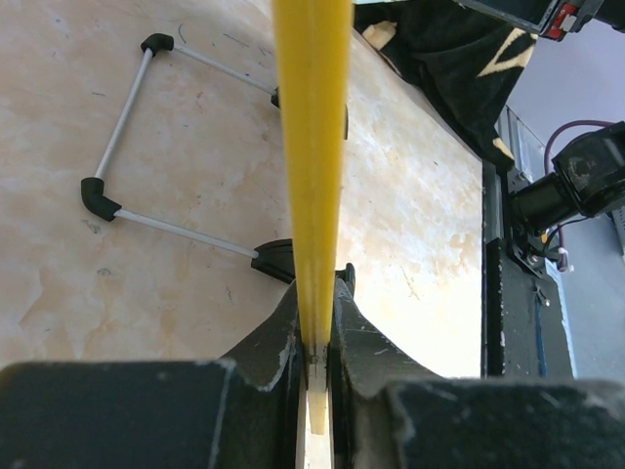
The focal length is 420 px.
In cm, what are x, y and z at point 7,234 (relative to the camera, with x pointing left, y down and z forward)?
(14.0, 0.0, 19.2)

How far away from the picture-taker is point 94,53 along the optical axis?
10.56 inches

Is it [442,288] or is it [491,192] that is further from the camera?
[491,192]

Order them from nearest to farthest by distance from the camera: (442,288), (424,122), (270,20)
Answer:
(442,288) < (270,20) < (424,122)

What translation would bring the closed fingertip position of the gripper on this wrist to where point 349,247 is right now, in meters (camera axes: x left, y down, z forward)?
(-0.027, -0.009, 0.182)

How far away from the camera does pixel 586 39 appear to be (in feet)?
2.22

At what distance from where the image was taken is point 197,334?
225mm

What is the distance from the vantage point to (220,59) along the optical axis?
0.34 m

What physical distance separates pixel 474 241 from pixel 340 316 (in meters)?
0.39

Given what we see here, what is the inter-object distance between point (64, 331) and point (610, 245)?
893 millimetres

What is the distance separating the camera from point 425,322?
13.59 inches

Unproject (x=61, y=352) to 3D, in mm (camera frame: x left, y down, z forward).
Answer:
(110, 51, 184)

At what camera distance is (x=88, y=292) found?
0.662 ft

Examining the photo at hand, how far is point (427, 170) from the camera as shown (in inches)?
18.69

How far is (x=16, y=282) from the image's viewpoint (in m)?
0.18

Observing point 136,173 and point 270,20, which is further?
point 270,20

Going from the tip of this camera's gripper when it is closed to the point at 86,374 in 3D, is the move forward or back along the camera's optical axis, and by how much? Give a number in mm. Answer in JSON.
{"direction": "back", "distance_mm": 115}

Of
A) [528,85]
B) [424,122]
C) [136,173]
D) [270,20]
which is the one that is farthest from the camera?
[528,85]

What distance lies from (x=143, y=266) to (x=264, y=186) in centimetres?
11.1

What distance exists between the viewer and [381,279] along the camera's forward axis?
33.7 cm

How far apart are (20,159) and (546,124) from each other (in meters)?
0.84

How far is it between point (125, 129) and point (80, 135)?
0.03 metres

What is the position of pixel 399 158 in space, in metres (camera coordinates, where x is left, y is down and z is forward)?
(-0.093, -0.080, 0.447)

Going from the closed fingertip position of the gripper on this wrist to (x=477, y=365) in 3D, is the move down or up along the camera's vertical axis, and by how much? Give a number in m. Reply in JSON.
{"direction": "down", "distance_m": 0.095}

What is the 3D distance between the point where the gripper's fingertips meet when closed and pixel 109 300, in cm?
11.6

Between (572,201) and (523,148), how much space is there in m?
0.26
